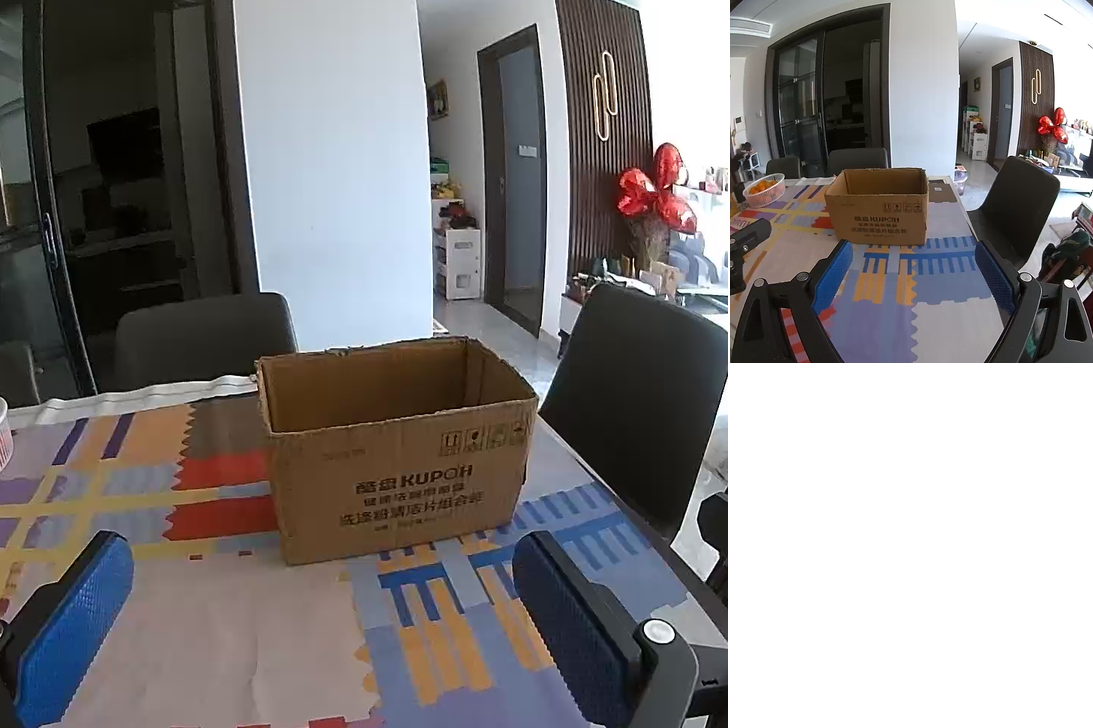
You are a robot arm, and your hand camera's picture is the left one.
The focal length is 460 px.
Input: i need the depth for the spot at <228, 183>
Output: about 1372 mm
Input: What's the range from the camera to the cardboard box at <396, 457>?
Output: about 365 mm
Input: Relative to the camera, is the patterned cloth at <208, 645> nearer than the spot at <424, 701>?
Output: no
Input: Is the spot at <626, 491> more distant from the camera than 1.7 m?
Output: no
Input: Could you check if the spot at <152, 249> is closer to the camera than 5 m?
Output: yes
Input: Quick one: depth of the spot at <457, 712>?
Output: about 258 mm
